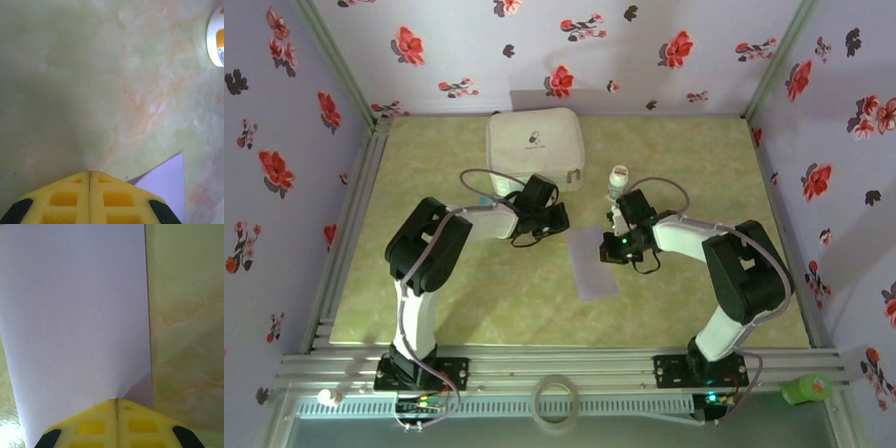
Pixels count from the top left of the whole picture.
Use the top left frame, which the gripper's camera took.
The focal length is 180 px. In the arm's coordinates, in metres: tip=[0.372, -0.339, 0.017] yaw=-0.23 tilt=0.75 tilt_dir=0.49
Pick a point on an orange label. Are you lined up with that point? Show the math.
Orange label: pixel (223, 34)
Spot straight below the gripper: (89, 169)
Offset right in the image ≈ 0.112 m
Offset up in the image ≈ 0.088 m
Image right, in the arm's axes = (cos(yaw), sin(yaw)) = (cos(-0.23), sin(-0.23)) = (0.974, -0.228)
Image up, in the arm's axes = (-sin(yaw), cos(yaw)) = (0.228, 0.974)
Move = offset right * image right + offset up * image up = 0.112 * (0.974, -0.228) + 0.088 * (0.228, 0.974) = (0.129, 0.060) m
Target = tip + move = (0.372, -0.339) + (0.129, 0.060) = (0.501, -0.279) m
Length of the move = sqrt(0.129^2 + 0.060^2) = 0.142 m
Lined up (within 0.02 m)? 0.142 >= 0.02, so no
